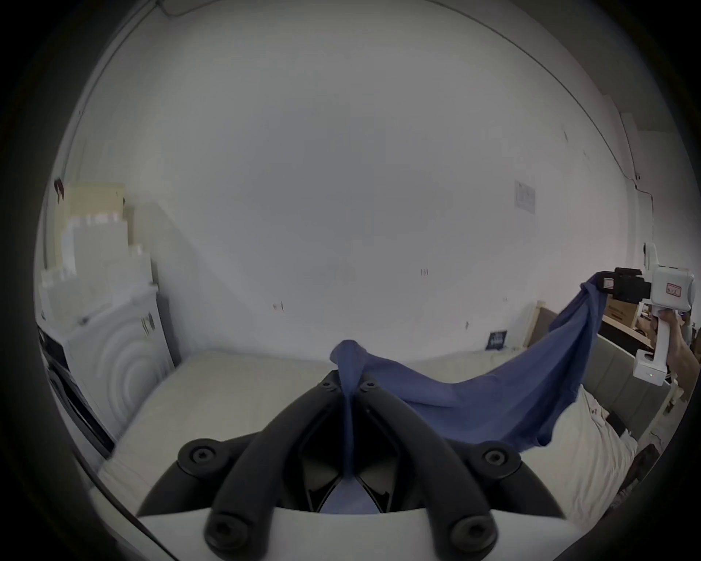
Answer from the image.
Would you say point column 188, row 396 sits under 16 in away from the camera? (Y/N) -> N
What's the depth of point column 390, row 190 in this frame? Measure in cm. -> 81.8 cm
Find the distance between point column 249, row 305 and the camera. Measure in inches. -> 34.1 in
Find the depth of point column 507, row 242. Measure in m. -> 0.946 m
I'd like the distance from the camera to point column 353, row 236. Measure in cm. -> 84.9 cm
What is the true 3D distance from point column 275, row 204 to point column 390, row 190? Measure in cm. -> 48.1 cm
